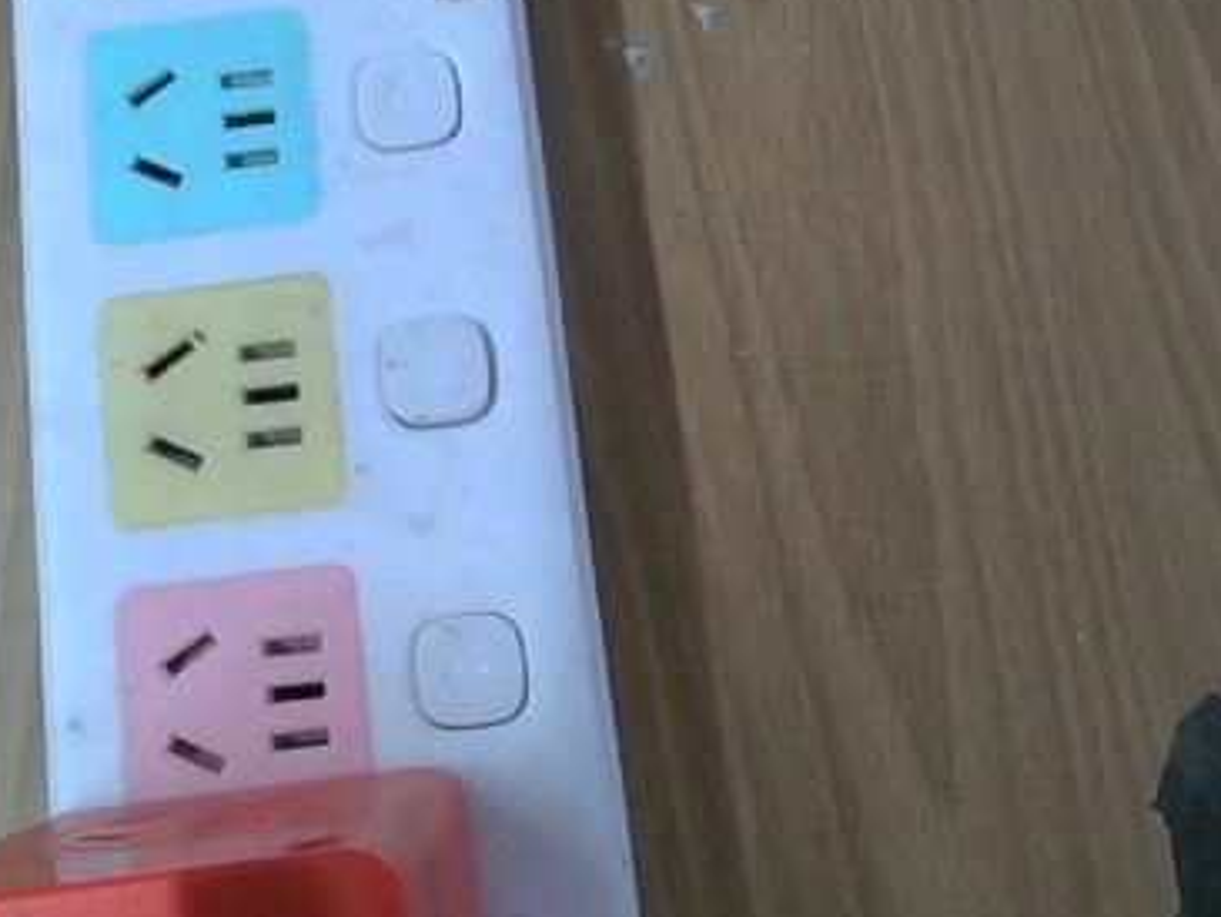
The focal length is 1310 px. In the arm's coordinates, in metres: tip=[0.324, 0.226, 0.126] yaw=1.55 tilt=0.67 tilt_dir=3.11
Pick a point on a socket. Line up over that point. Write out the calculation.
Socket: pixel (219, 376)
Spot straight below the gripper: (548, 731)
Error right in the picture: about -0.047 m
Error up in the picture: about 0.050 m
Picture right, in the arm's axes = (cos(yaw), sin(yaw)) = (cos(1.55), sin(1.55)) = (0.021, 1.000)
Picture up, in the arm's axes = (-sin(yaw), cos(yaw)) = (-1.000, 0.021)
Move = error right * picture right + error up * picture up = -0.047 * (0.021, 1.000) + 0.050 * (-1.000, 0.021) = (-0.051, -0.046) m
Target = tip + move = (0.324, 0.226) + (-0.051, -0.046) = (0.273, 0.180) m
Length of the move = sqrt((-0.051)^2 + (-0.046)^2) = 0.069 m
Lined up before the move (within 0.02 m)? 0.069 >= 0.02, so no
